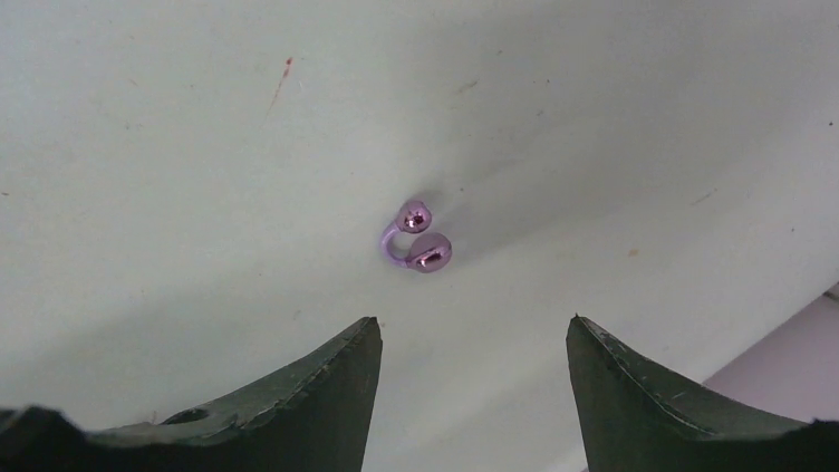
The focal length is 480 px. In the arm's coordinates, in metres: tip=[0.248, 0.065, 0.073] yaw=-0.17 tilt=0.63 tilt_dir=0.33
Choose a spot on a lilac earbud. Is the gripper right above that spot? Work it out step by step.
Lilac earbud: at (426, 259)
Spot straight below the gripper: (393, 241)
Gap right in the picture: about 0.009 m
Gap up in the picture: about -0.007 m
Picture right, in the arm's axes = (cos(yaw), sin(yaw)) = (cos(-0.17), sin(-0.17)) = (0.986, -0.169)
Picture up, in the arm's axes = (-sin(yaw), cos(yaw)) = (0.169, 0.986)
Move = gap right * picture right + gap up * picture up = 0.009 * (0.986, -0.169) + (-0.007) * (0.169, 0.986) = (0.008, -0.008) m
Goal = tip + move = (0.248, 0.065) + (0.008, -0.008) = (0.256, 0.057) m
Distance to move = sqrt(0.008^2 + (-0.008)^2) = 0.011 m
Lined up (within 0.02 m)? 0.011 < 0.02, so yes
